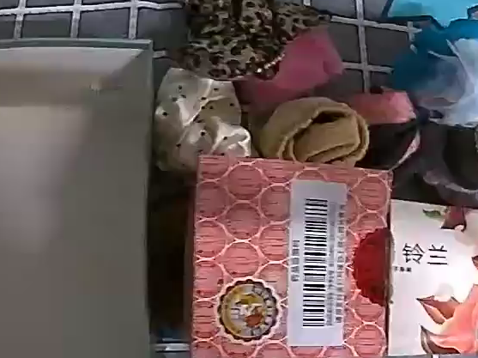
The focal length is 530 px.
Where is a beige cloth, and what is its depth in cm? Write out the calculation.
Location: (311, 129)
Edge pixels: (262, 126), (368, 133)
Size in the image = sqrt((368 - 262)^2 + (133 - 126)^2) = 106 px
Real size ≈ 6.0 cm
Depth = focal length * real size / size in the image = 530 * 6.0 / 106 = 30.0 cm
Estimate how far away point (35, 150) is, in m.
0.313
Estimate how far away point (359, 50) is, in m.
0.392
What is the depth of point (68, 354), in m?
0.308
